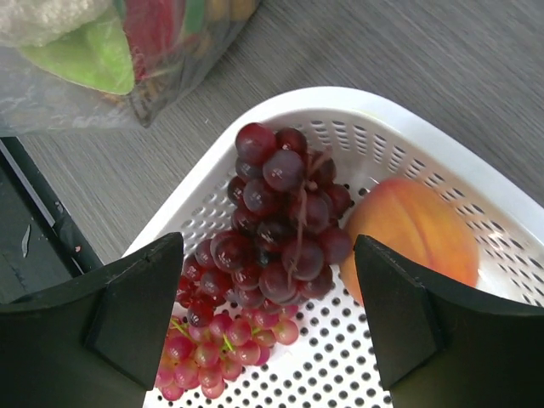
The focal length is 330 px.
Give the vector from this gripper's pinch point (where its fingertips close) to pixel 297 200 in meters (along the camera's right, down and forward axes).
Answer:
(0.015, -0.020, 0.011)

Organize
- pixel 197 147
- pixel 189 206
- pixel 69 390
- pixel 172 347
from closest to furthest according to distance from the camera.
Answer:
pixel 69 390
pixel 189 206
pixel 172 347
pixel 197 147

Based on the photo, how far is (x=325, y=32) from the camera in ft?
0.806

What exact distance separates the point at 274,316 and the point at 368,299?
11.9 centimetres

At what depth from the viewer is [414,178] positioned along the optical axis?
18.1 cm

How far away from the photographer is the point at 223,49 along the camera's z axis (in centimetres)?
25.8

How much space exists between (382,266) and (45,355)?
9.6cm

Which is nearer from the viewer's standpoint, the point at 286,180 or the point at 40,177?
the point at 286,180

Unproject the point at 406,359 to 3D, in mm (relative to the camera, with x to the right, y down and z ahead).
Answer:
(38, 44, 93)

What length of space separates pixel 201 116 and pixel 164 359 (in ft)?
0.641

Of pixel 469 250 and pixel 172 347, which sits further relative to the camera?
pixel 172 347

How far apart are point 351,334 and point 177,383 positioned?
0.132 metres

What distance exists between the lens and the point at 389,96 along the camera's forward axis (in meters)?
0.234

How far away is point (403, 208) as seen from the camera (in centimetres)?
17.3

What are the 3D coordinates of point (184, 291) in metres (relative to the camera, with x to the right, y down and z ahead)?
(-0.067, 0.067, 0.250)

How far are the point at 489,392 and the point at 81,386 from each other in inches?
3.38

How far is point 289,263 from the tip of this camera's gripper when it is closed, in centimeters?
2.0

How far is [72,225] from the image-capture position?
34.5 cm

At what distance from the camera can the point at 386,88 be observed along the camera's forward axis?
23.4 cm

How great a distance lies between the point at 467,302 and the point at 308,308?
0.190 metres

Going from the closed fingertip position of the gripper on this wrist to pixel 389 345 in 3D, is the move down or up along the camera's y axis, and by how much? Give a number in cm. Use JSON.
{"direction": "down", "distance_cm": 2.7}

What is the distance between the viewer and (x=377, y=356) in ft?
0.388

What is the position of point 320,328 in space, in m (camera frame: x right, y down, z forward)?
(0.035, 0.094, 0.251)

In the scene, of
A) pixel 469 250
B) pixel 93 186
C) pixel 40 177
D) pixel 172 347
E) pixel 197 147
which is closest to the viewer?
pixel 469 250

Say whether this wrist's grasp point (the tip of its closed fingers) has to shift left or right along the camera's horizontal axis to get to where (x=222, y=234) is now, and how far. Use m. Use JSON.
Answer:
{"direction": "left", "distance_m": 0.027}

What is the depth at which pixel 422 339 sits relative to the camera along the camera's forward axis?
8.3cm

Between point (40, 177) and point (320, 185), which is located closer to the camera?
point (320, 185)
